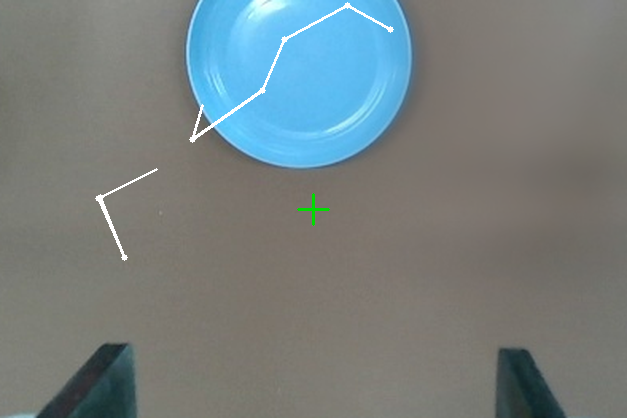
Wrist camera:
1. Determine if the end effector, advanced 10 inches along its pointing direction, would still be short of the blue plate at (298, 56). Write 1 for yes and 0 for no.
1
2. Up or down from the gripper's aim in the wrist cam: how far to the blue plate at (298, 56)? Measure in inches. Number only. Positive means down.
-3
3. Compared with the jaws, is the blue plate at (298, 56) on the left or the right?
left
